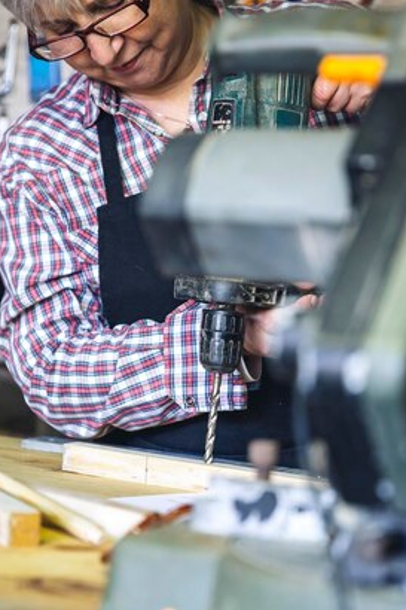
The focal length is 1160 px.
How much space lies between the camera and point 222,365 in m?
1.57

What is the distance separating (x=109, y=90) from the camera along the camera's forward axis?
2.16 meters

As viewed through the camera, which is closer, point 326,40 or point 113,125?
point 326,40

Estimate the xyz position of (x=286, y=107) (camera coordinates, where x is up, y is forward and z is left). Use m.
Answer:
(0.28, 1.67, -0.12)

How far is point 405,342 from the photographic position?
2.41ft

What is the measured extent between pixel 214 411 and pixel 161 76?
68cm

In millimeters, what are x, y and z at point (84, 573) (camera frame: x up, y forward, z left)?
(-251, 1071, 111)

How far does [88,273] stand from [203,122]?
0.35 meters

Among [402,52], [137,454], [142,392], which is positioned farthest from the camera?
[142,392]

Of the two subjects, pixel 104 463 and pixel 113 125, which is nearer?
pixel 104 463

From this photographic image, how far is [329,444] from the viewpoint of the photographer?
2.59 ft

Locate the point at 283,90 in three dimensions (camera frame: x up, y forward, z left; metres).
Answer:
(0.31, 1.66, -0.11)

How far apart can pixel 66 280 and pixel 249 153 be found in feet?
4.01

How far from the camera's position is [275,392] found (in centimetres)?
213

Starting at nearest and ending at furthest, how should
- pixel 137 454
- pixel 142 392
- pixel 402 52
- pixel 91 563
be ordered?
pixel 402 52 < pixel 91 563 < pixel 137 454 < pixel 142 392

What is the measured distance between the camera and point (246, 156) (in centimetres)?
90

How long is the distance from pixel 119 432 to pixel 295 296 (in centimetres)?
64

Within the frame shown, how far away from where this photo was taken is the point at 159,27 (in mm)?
1963

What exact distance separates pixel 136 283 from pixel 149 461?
2.02ft

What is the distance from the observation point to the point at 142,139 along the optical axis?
2174mm

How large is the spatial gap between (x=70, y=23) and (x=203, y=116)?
0.34 m

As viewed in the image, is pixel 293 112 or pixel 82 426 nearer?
pixel 293 112

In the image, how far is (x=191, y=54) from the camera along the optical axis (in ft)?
7.05
